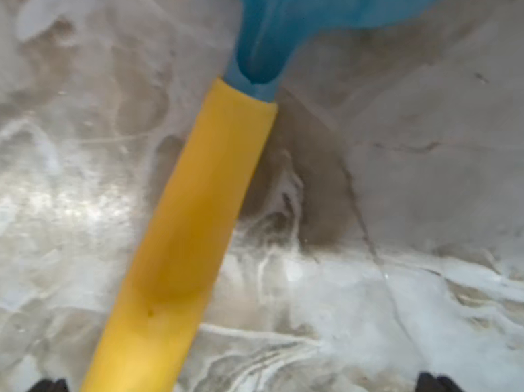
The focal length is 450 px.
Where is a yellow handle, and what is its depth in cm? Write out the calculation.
Position in the image: (176, 275)
Edges: (134, 255), (214, 286)
Span in the image = √((214 − 134)² + (286 − 255)²) = 86 px
True span ≈ 2.1 cm
Depth = focal length × true span / span in the image = 450 × 2.1 / 86 = 11.0 cm
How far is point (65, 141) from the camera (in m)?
0.123
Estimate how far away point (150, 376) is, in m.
0.114
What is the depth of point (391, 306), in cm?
13.7
